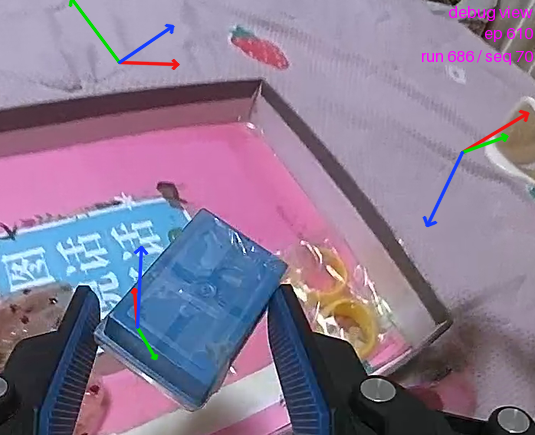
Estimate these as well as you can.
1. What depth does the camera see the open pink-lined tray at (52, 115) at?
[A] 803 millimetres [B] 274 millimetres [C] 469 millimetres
B
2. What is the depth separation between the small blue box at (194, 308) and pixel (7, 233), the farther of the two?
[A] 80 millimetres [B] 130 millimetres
B
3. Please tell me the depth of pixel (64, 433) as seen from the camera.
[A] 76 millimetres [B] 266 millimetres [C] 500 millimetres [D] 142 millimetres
A
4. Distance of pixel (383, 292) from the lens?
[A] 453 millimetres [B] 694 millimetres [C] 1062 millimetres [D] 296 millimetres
D
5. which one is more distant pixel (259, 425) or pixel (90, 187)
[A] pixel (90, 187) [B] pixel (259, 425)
A
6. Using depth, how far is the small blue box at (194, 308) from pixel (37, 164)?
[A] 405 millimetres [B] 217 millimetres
B
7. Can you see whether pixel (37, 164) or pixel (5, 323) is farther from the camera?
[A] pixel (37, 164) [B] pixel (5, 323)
A
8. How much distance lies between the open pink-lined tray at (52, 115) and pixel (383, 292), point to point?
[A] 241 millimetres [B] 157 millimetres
A
